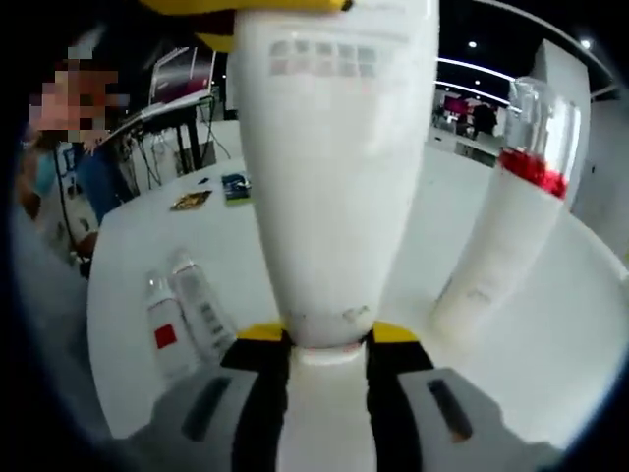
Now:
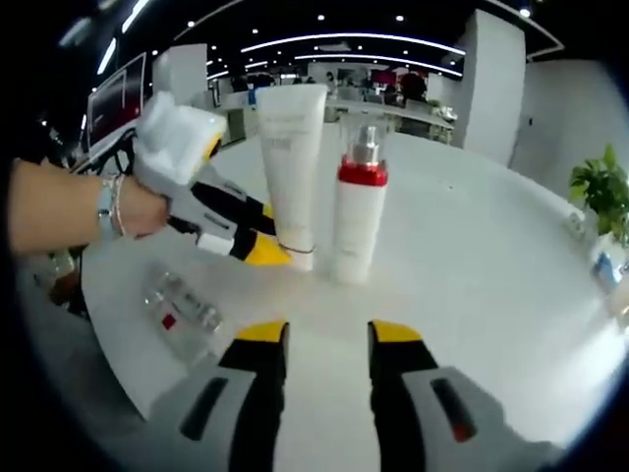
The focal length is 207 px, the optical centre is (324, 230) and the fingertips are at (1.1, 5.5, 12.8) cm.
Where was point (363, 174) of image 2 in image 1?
[538, 172]
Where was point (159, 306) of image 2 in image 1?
[162, 304]
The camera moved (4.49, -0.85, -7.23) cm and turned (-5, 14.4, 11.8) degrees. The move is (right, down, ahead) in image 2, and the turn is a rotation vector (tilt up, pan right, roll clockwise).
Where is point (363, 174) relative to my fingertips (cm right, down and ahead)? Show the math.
Match in image 1: (538, 172)
Lens distortion: too large to triangulate
Depth ≈ 13.8 cm
Right of the camera ≈ 2.7 cm
Down from the camera ≈ -3.9 cm
Offset = (right, down, depth) - fingertips = (2.7, -3.9, 13.8) - (1.1, 5.5, 12.8) = (1.6, -9.4, 1.0) cm
Would closing now pinch that exact spot? no
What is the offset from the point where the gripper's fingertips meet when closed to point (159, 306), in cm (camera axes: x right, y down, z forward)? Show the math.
Match in image 1: (162, 304)
Lens distortion: too large to triangulate
Depth ≈ 14.8 cm
Right of the camera ≈ -16.7 cm
Down from the camera ≈ 7.6 cm
Offset = (right, down, depth) - fingertips = (-16.7, 7.6, 14.8) - (1.1, 5.5, 12.8) = (-17.8, 2.1, 2.0) cm
Would closing now pinch that exact spot? no
